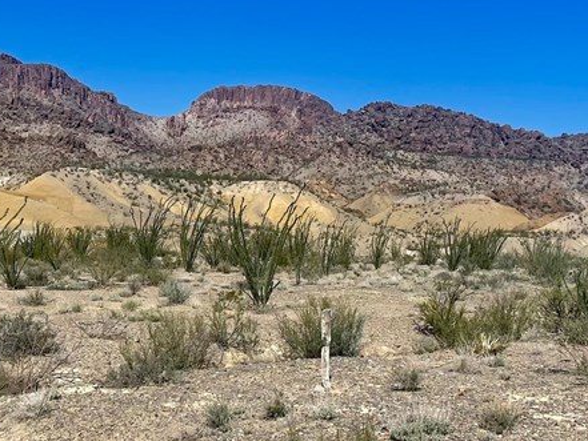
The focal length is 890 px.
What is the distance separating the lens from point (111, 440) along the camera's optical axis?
8527 millimetres

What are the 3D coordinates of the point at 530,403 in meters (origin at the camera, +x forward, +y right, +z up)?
(9.86, 2.59, -2.03)

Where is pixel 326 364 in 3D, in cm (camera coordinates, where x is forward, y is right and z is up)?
(1030, 37, -169)

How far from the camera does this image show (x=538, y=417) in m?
9.26

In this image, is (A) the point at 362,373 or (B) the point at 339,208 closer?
(A) the point at 362,373

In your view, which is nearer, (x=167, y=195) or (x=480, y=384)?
(x=480, y=384)

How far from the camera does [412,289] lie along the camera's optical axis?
22224 mm

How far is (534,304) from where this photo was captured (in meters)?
16.2

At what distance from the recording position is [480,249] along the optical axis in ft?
101

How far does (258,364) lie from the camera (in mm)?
12091

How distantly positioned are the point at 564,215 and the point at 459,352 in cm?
6107

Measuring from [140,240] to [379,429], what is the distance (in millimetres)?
19395

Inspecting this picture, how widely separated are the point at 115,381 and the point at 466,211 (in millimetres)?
55816

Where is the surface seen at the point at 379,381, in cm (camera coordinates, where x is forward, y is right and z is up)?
(1093, 105, -200)

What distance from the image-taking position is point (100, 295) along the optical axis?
19.6 metres

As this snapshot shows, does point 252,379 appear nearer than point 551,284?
Yes

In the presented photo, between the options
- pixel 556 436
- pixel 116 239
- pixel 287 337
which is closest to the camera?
pixel 556 436

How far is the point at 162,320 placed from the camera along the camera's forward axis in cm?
1464

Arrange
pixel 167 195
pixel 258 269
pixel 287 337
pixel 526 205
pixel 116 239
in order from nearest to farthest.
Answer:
1. pixel 287 337
2. pixel 258 269
3. pixel 116 239
4. pixel 167 195
5. pixel 526 205

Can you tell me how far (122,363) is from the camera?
1197 centimetres

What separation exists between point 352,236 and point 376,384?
22154 millimetres

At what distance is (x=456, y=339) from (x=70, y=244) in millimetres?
18466

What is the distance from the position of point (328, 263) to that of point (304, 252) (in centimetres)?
190
